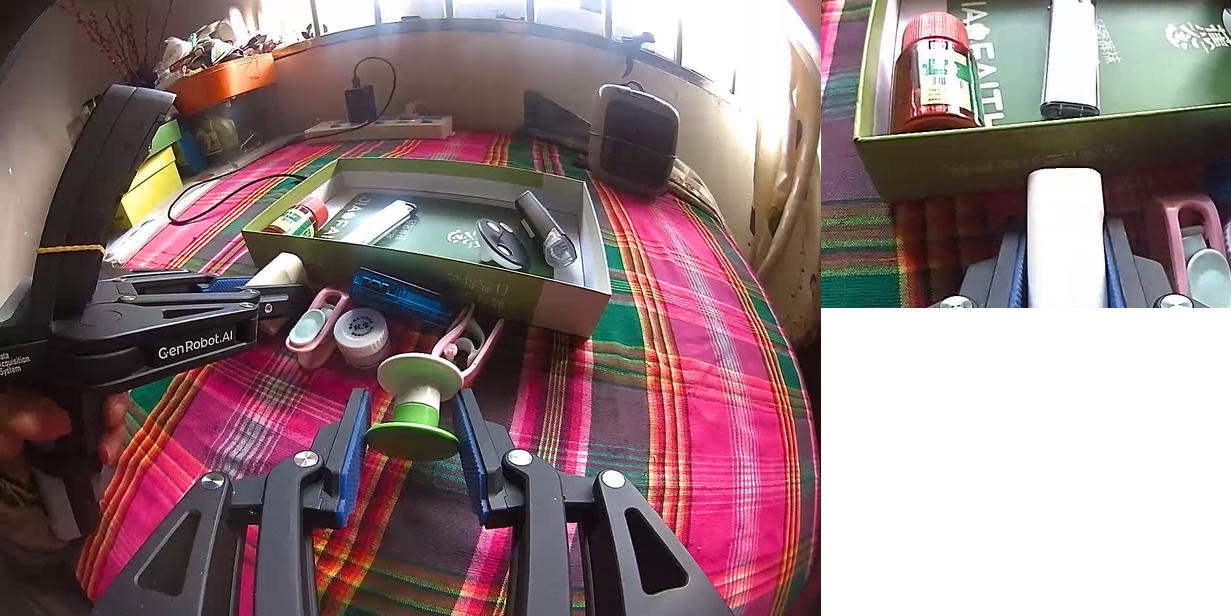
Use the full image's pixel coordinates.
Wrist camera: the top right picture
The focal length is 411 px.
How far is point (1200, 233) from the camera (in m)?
0.12
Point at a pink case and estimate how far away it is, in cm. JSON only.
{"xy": [1194, 255], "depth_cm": 10.8}
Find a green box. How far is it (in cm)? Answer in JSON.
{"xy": [993, 158], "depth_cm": 12.0}
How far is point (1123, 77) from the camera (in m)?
0.18
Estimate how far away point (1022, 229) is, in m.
0.11
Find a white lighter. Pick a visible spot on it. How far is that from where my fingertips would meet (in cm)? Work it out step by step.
Where the fingertips would meet: at (1059, 227), depth: about 13.1 cm
White lighter: at (1071, 51), depth: about 16.9 cm
Forward = object depth - fingertip depth = 16.9 - 13.1 = 3.8 cm
Right of the fingertips: about 0.5 cm
Down from the fingertips: about -6.3 cm
Straight-line distance = sqrt(forward^2 + right^2 + down^2) = sqrt(3.8^2 + 0.5^2 + (-6.3)^2) = 7.4 cm
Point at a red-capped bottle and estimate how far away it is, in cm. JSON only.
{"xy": [936, 84], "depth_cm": 12.2}
